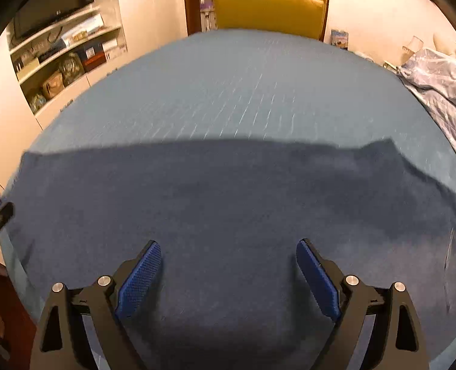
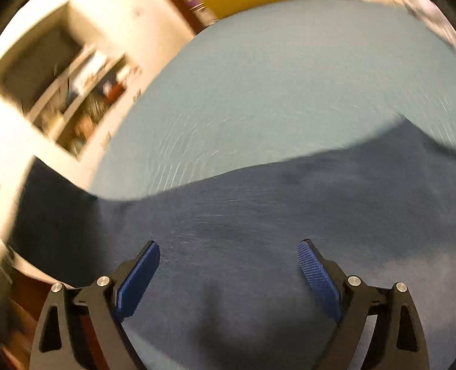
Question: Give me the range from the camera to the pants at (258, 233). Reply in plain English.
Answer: Along the camera's viewing axis, the pants at (258, 233) is 158 mm out.

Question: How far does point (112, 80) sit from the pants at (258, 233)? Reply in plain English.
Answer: The estimated distance from point (112, 80) to the pants at (258, 233) is 1892 mm.

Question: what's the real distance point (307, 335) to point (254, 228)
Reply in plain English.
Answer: Point (254, 228) lies at a distance from point (307, 335) of about 105 mm.

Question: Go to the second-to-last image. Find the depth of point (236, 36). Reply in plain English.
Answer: The camera is separated from point (236, 36) by 707 mm.

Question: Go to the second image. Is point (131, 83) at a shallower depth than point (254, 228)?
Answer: No.

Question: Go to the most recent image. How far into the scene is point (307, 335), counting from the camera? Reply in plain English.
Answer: Looking through the camera, point (307, 335) is about 98 mm away.

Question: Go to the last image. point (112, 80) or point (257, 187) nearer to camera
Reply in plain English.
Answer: Point (112, 80) and point (257, 187) differ in depth, and the closer of them is point (257, 187).

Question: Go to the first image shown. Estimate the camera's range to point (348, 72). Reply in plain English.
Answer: Measured from the camera, point (348, 72) is 422 mm away.

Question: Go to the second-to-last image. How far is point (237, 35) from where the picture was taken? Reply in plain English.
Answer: Point (237, 35) has a depth from the camera of 753 mm.

